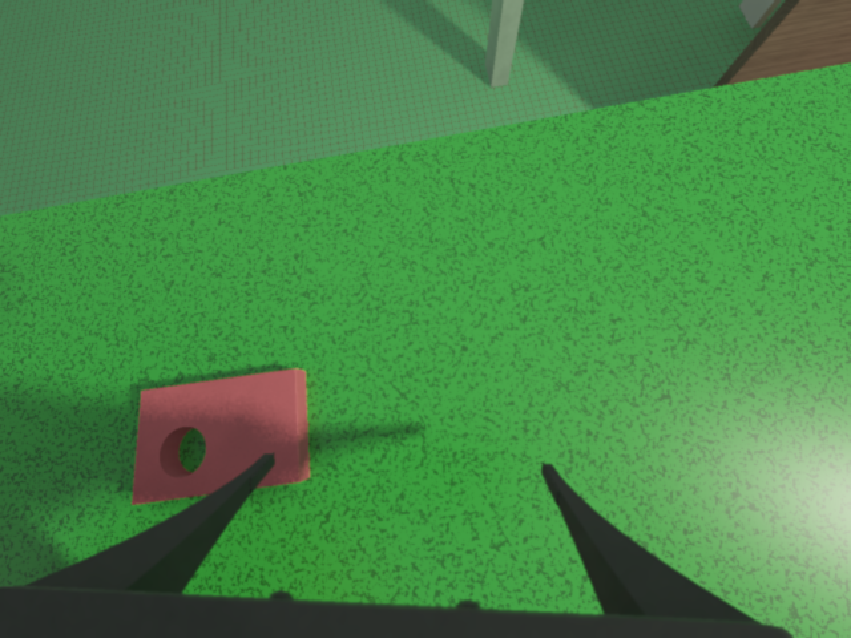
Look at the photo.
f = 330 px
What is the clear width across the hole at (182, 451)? 2.3 cm
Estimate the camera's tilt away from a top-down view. 15°
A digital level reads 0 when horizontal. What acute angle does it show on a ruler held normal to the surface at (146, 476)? 90°
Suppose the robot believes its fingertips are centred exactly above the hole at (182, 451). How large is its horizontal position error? 11.1 cm
